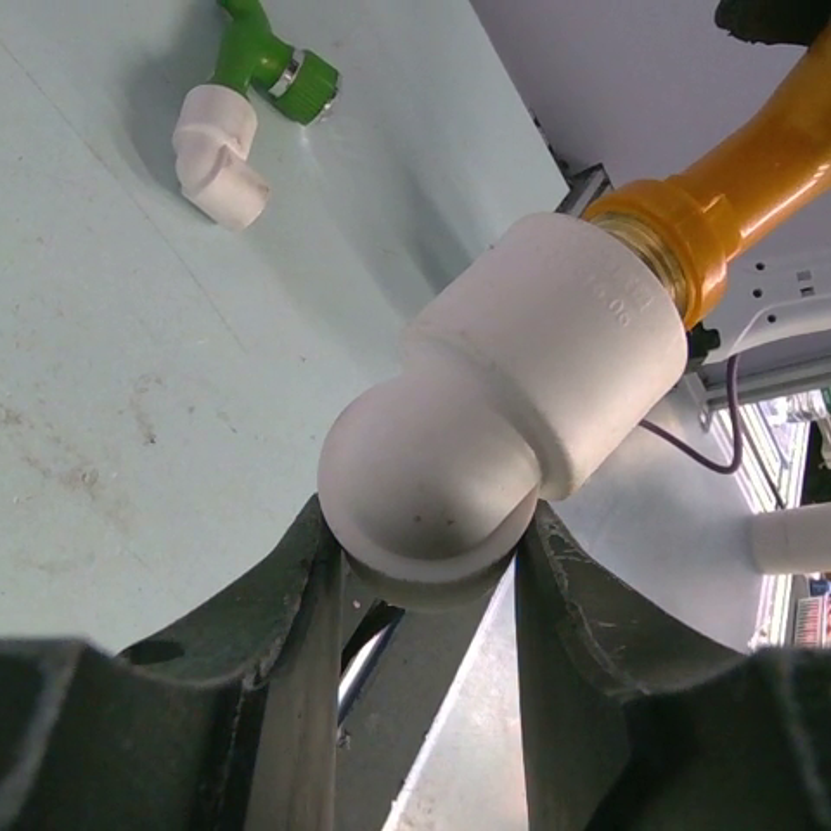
Suppose the frame were flipped horizontally; would the white elbow fitting located at 547,345 then be leftward of the green faucet located at 262,64?
[a] yes
[b] no
a
After a left-right flip of the picture, where would the green faucet located at 262,64 sit relative to the white elbow fitting located at 547,345: left or right?
[a] right
[b] left
a
